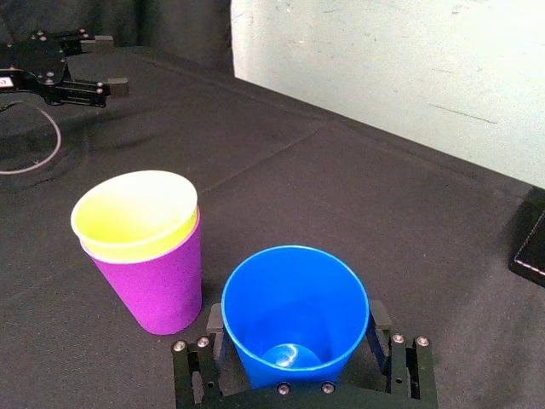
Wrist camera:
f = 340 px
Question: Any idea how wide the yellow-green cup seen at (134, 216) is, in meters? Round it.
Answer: I'd put it at 0.06 m.

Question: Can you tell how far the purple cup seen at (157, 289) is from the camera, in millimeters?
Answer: Depth: 181 mm.

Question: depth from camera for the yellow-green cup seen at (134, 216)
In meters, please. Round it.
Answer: Depth: 0.21 m.

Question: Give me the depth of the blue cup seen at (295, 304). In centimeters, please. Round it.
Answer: Around 19 cm.

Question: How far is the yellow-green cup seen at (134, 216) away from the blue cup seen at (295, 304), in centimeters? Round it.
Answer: About 11 cm apart.

